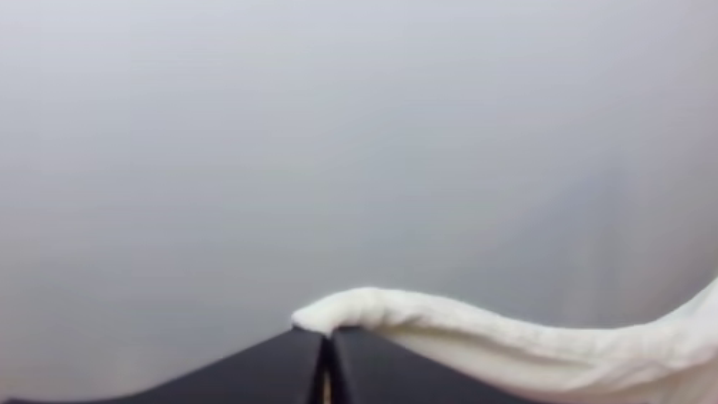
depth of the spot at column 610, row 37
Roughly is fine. 0.54m
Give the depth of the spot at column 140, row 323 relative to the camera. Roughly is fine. 0.54m
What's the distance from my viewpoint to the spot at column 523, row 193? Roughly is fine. 0.57m
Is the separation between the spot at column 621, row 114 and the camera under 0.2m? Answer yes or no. no
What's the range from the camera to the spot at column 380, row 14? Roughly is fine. 0.49m
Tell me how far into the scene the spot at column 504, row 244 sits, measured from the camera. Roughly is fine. 0.58m
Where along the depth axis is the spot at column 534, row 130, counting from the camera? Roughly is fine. 0.55m
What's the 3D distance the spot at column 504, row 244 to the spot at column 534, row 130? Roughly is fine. 0.14m
